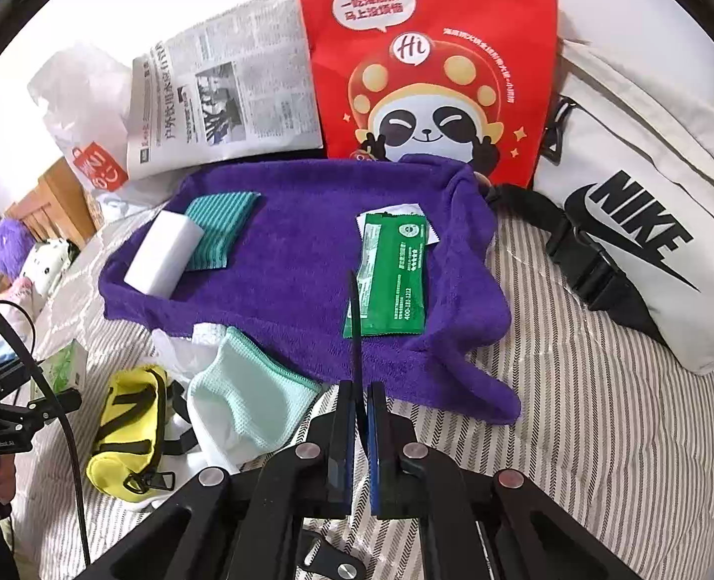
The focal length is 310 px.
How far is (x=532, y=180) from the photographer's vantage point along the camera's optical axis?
26.5 centimetres

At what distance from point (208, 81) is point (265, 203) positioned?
0.593 ft

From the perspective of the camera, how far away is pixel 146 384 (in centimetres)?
18.0

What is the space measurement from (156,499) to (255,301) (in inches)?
6.63

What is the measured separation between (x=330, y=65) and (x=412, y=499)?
0.33m

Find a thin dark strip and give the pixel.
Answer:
[355, 316]

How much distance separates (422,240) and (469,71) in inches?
6.48

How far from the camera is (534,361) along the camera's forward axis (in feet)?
0.60

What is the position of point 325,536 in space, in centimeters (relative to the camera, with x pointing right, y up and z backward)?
(-1.8, -13.7, -13.0)

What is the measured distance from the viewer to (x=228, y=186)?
0.35m

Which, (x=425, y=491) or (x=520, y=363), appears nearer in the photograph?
(x=425, y=491)

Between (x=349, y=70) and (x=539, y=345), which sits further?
(x=349, y=70)

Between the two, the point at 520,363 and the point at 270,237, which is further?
the point at 270,237

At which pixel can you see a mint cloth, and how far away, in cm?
(250,391), 16.6 cm

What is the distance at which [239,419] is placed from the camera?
0.512 feet

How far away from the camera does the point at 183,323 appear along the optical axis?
209 mm

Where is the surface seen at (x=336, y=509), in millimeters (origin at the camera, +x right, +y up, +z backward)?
(-5, -53, -60)

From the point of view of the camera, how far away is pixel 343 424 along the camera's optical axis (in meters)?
0.09

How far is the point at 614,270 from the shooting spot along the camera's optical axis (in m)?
0.17
